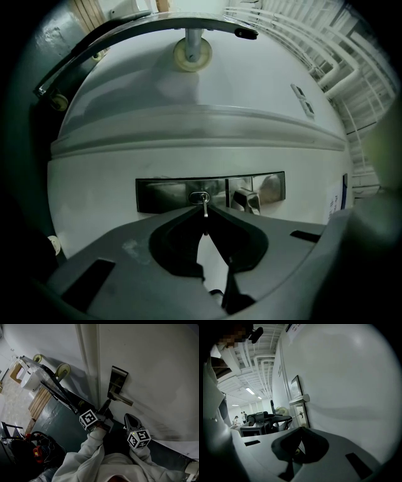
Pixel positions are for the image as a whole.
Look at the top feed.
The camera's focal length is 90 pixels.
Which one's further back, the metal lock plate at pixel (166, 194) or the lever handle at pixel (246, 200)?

The metal lock plate is further.

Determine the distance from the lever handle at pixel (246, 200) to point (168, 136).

I get 188 mm.

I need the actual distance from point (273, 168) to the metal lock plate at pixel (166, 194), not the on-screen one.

About 231 mm apart.

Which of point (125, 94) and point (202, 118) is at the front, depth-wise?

I'd say point (202, 118).

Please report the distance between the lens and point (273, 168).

184 mm from the camera.

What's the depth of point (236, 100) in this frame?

That's 239 mm.

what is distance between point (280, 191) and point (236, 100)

Straight line: 266 mm.

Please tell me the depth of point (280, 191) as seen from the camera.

Close to 173 mm.

